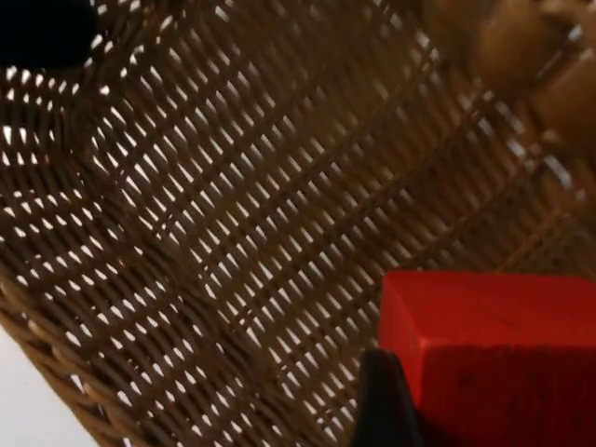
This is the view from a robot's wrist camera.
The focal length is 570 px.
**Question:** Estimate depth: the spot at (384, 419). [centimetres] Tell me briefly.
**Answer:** From where the picture was taken, the spot at (384, 419) is about 9.0 centimetres away.

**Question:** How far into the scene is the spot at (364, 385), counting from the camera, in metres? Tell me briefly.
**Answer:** The distance from the camera to the spot at (364, 385) is 0.102 metres.

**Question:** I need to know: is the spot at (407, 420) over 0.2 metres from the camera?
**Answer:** no

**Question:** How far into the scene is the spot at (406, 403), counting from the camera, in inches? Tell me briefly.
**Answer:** From the lens, the spot at (406, 403) is about 3.7 inches away.

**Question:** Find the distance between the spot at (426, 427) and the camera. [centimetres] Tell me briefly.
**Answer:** The camera is separated from the spot at (426, 427) by 9.2 centimetres.

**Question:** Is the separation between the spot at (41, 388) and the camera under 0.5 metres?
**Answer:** yes

